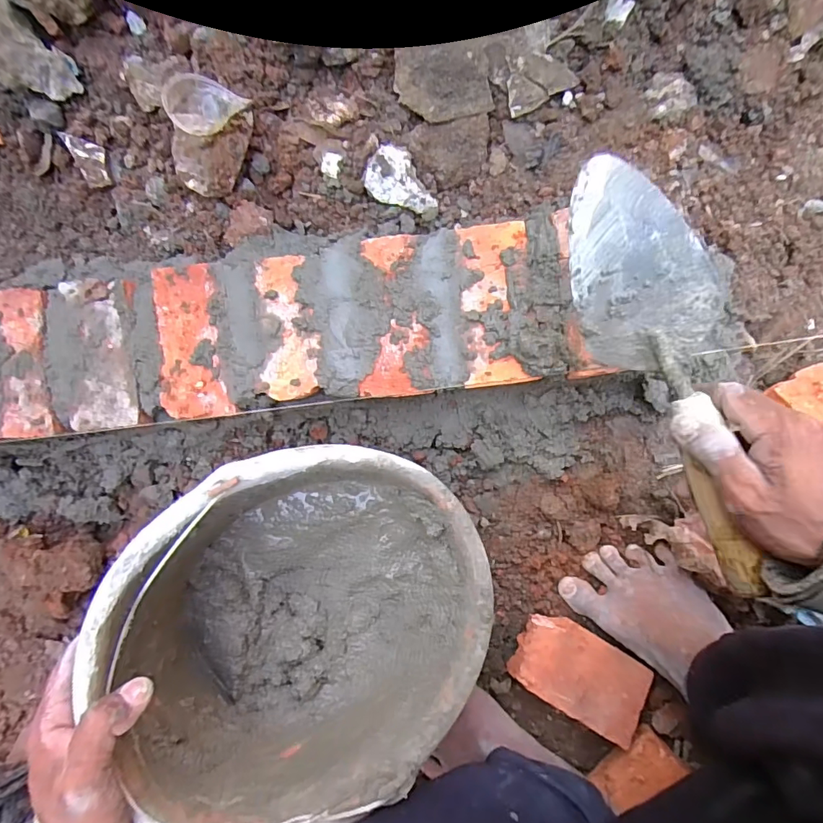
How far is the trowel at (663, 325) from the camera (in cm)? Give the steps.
Opposite edges: (606, 153), (738, 595)
True span ≈ 32.5 cm
Span in the image = √((738 − 606)² + (595 − 153)²) = 461 px
Focal length ≈ 470 px
Depth = focal length × true span ÷ span in the image = 470 × 32.5 ÷ 461 = 33.1 cm
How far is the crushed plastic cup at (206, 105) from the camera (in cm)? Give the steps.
Opposite edges: (163, 87), (229, 122)
True span ≈ 7.8 cm
Span in the image = √((229 − 163)² + (122 − 87)²) = 75 px
Depth = focal length × true span ÷ span in the image = 470 × 7.8 ÷ 75 = 48.9 cm
